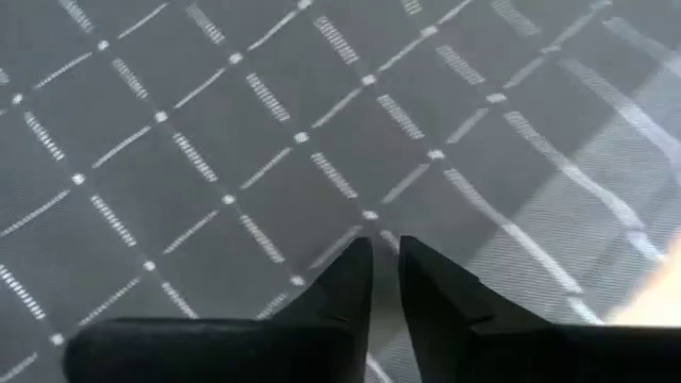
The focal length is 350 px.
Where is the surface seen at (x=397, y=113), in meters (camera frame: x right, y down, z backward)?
(0.019, -0.029, -0.124)

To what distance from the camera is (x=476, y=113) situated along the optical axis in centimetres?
12.7

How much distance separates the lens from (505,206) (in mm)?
120

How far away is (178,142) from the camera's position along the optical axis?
0.386 feet

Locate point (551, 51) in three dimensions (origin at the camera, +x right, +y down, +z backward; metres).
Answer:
(0.081, -0.055, -0.132)

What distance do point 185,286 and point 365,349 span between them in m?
0.068

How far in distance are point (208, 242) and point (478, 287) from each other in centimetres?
8.8

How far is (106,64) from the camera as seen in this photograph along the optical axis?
121mm

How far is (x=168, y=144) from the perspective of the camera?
0.117 metres

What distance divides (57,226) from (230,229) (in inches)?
2.13

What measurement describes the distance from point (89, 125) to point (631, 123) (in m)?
0.198

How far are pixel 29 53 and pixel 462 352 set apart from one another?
16.2 cm

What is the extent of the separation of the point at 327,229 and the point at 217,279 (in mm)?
41

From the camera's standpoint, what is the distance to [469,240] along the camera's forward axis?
117 mm

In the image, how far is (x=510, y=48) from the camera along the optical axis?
5.18 inches

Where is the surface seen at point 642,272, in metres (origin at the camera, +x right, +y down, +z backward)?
(0.109, 0.029, -0.124)

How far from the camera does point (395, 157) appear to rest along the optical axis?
0.397ft

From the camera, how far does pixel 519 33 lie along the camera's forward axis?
0.133m
